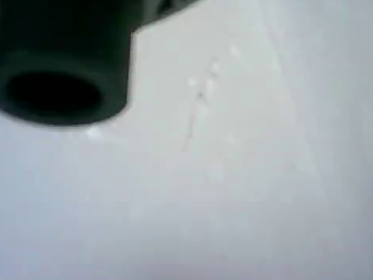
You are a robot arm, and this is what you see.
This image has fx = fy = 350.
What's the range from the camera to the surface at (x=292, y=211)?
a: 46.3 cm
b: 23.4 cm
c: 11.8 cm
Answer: b
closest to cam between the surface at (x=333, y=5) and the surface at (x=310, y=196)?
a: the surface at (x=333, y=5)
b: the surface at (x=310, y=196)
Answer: a
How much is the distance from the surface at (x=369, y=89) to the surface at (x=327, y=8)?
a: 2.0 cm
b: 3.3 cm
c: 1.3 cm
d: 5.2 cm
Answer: d
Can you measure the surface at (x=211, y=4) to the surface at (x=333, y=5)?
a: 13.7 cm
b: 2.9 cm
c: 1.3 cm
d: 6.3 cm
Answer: d
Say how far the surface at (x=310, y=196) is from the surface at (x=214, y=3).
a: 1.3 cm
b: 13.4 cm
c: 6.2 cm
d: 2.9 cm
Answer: b
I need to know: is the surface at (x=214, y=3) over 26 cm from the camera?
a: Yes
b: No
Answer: b
